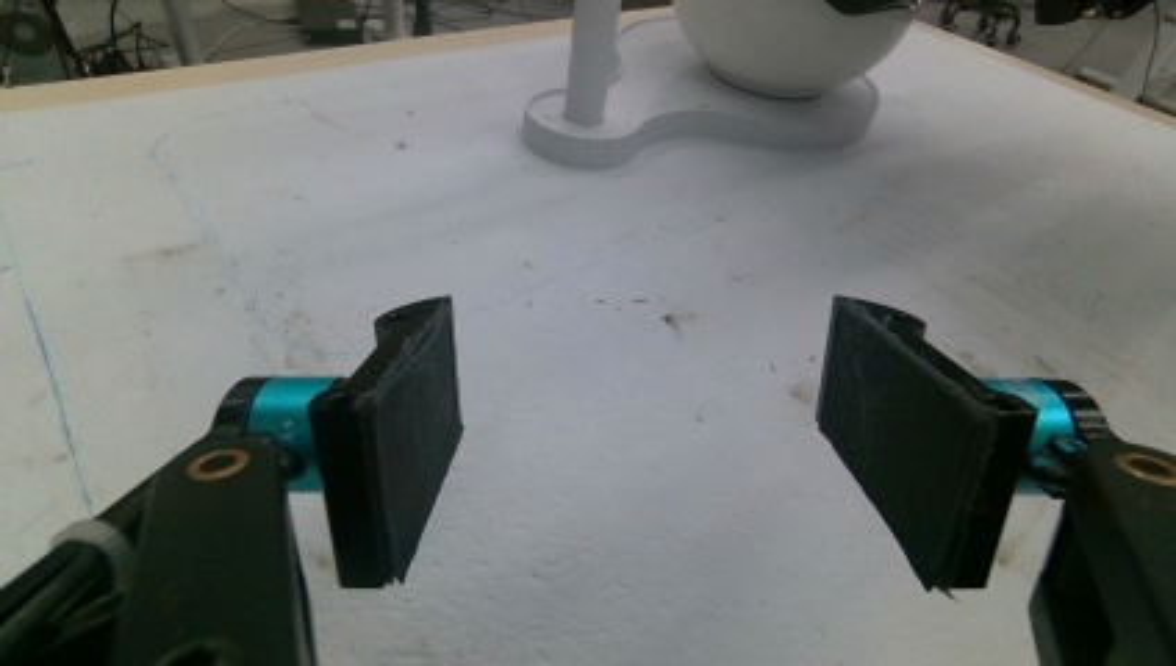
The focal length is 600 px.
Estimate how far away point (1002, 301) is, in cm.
25.6
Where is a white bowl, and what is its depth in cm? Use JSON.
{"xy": [786, 48], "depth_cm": 30.6}
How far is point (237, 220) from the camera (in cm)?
22.2
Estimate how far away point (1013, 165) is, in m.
0.375
